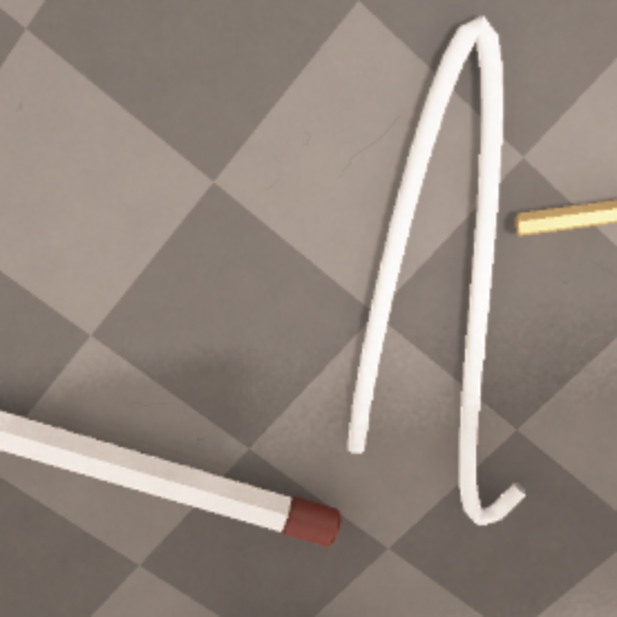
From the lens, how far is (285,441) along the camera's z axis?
0.25 m

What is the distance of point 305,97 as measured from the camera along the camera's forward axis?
0.22 m

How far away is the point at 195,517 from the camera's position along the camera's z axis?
258 millimetres

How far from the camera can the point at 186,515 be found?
0.26 meters

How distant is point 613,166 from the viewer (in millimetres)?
222

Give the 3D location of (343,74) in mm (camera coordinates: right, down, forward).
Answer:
(8, -50, 215)

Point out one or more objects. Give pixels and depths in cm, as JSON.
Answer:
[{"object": "pencil", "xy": [77, 452], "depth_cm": 23.9}]

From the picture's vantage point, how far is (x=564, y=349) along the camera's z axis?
239 millimetres

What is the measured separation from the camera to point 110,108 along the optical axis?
0.22 m

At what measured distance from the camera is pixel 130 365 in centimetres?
24.1
